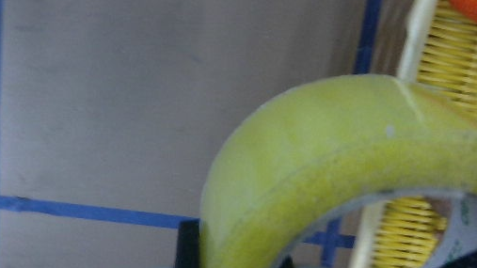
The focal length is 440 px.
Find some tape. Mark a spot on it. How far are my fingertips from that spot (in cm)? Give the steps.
Where the fingertips would meet: pixel (225, 248), depth ≈ 16.0 cm
Tape: pixel (336, 141), depth ≈ 11.2 cm
Ahead = object depth - fingertip depth = 11.2 - 16.0 = -4.8 cm
Right of the fingertips ≈ 2.5 cm
Down from the fingertips ≈ -4.5 cm
Distance = sqrt(ahead^2 + right^2 + down^2) = sqrt((-4.8)^2 + 2.5^2 + (-4.5)^2) = 7.0 cm
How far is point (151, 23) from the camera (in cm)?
28.0
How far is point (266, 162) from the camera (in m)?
0.122
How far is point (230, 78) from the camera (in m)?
0.287
